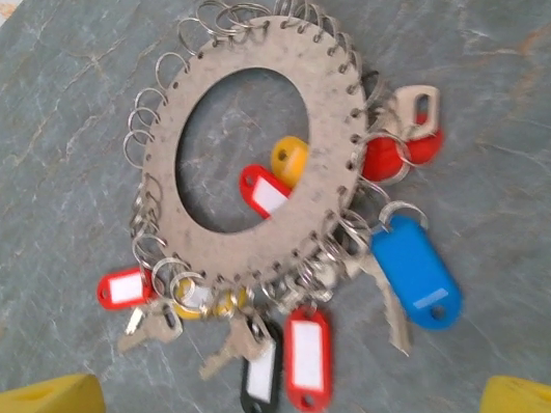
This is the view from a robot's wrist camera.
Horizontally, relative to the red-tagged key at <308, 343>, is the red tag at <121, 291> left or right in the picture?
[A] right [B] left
B
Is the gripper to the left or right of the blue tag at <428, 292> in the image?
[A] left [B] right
A
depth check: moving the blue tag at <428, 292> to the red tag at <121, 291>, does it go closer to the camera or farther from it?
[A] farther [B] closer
A
